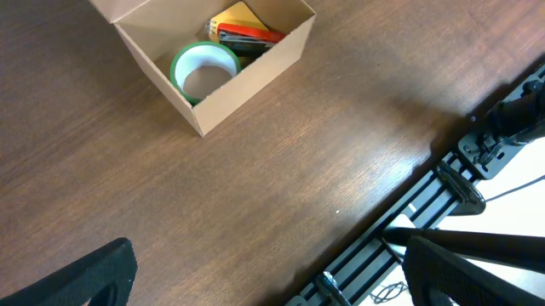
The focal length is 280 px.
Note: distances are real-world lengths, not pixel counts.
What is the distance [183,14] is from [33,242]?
1.112 feet

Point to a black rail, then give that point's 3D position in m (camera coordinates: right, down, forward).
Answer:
[427,212], at (0.211, 0.080, 0.377)

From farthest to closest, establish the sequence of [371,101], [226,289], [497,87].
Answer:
1. [497,87]
2. [371,101]
3. [226,289]

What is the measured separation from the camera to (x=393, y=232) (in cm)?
34.9

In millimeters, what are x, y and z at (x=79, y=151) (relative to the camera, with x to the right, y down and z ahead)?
(-253, -3, 358)

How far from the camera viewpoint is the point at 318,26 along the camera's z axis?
1.457 ft

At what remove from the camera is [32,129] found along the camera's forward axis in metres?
0.357

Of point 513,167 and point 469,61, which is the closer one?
point 513,167

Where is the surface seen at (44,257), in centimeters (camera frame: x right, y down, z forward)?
(-27.2, 12.5, 32.6)

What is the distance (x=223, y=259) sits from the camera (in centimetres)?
35.0

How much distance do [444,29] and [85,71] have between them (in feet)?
1.884

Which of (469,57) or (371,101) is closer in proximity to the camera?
(371,101)

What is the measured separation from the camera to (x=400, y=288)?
1.218 ft

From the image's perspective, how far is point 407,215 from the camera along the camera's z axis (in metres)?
0.369

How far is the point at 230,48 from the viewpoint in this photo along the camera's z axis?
37.7 centimetres

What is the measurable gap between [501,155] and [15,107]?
0.678 meters

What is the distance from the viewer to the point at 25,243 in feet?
1.074

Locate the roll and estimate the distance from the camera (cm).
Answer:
[204,71], 39.7 cm

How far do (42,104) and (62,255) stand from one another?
20.1cm
